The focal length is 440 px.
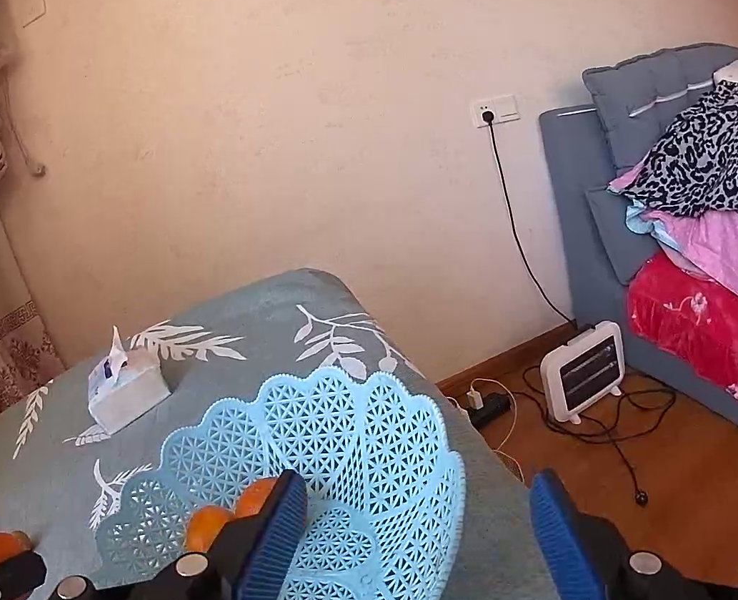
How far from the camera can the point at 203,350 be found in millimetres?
531

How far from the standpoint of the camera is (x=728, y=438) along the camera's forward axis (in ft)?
2.88

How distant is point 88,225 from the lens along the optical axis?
107.5cm

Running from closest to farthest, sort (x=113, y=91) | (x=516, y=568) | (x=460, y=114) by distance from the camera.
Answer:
1. (x=516, y=568)
2. (x=113, y=91)
3. (x=460, y=114)

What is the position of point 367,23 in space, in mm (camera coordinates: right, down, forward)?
(-27, -848, 1151)

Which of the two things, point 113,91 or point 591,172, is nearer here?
point 113,91

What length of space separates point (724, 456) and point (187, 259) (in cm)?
159.7

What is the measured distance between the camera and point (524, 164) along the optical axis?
4.539ft

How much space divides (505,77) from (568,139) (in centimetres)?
29.6

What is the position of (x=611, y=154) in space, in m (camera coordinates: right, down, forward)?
(0.801, -0.526, 1.280)

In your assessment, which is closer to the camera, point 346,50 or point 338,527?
point 338,527

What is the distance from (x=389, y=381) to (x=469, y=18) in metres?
1.43

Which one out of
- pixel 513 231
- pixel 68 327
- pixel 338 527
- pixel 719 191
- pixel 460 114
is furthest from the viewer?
pixel 513 231

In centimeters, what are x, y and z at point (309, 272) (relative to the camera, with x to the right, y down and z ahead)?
(-8.6, -4.0, 63.4)

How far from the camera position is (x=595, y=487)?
95.5cm

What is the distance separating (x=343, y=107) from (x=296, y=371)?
102.3cm

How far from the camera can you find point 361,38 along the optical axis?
45.68 inches

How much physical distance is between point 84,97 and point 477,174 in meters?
1.24

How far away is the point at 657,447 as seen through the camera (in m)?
0.98

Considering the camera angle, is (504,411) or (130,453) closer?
(130,453)

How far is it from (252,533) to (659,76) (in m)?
1.71

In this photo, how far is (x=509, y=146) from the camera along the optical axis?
53.44 inches

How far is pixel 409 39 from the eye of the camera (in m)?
1.19
